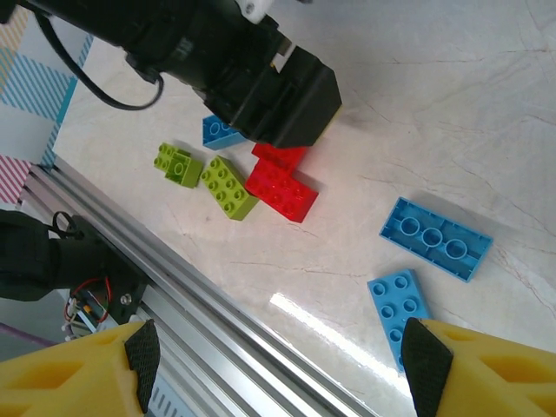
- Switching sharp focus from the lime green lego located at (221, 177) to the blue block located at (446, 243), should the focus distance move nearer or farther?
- Nearer.
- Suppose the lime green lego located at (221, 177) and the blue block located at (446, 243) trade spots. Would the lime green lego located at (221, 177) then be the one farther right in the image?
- Yes.
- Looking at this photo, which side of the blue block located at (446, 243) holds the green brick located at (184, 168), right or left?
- Left.
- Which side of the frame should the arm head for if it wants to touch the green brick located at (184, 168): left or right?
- Left.
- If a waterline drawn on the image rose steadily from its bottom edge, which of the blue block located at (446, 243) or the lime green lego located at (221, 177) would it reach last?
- The lime green lego.
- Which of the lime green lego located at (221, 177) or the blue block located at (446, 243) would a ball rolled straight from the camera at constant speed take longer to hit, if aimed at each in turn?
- The lime green lego.
